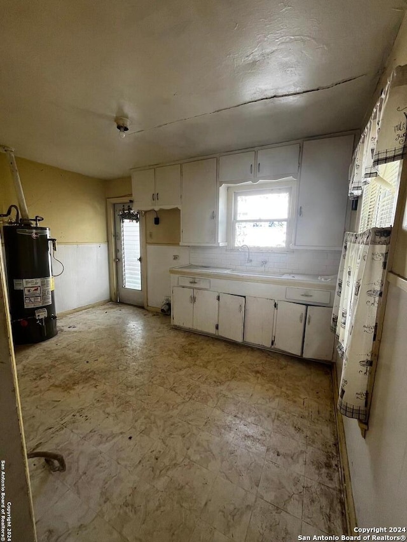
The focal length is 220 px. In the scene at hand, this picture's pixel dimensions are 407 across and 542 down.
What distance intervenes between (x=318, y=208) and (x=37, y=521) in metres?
3.12

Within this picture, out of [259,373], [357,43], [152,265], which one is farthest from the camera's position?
[152,265]

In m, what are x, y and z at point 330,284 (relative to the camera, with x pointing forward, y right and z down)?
(2.25, 1.29, 0.14)

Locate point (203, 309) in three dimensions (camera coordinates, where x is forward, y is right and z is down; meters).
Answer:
(3.00, 0.00, 0.53)

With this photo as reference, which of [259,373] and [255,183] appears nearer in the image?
[259,373]

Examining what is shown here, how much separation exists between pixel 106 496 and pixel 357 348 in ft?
4.89

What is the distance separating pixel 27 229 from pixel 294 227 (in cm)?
324

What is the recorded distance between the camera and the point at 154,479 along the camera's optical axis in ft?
4.12

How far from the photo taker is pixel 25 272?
270cm

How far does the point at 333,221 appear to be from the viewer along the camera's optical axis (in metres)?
2.39

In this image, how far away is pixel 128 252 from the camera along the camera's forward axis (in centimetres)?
436

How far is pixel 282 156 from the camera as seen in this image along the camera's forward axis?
8.34 ft

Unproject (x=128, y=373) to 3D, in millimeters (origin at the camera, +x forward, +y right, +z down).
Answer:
(2221, -752, 1037)

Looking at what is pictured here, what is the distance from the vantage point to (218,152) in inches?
113

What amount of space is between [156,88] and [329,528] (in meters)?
2.83

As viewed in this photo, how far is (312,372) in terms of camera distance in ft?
7.53

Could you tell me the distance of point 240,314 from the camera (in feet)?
8.94

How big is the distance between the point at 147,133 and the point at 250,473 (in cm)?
301

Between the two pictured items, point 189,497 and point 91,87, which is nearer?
point 189,497

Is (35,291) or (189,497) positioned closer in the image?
(189,497)

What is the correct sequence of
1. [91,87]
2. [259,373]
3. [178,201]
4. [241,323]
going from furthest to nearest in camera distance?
[178,201] → [241,323] → [259,373] → [91,87]

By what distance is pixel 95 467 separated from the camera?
1.32 meters

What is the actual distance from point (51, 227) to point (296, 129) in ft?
12.1
